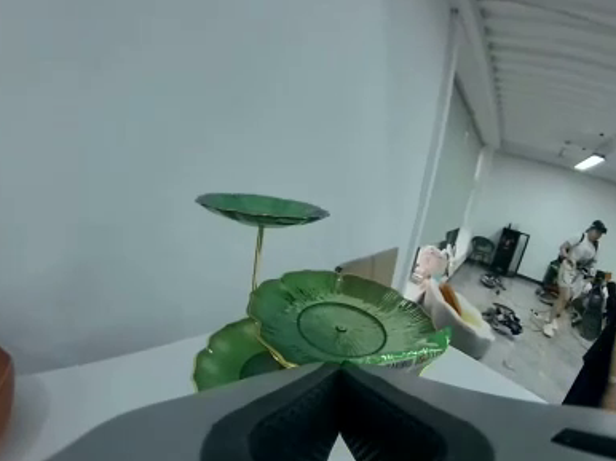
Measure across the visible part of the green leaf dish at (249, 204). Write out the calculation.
Actual size ≈ 15.3 cm
Opposite edges: (198, 203), (321, 218)
Apparent size = √((321 − 198)² + (218 − 203)²) = 124 px
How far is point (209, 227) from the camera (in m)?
0.509
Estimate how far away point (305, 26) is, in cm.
50.1
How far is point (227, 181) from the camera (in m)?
0.508
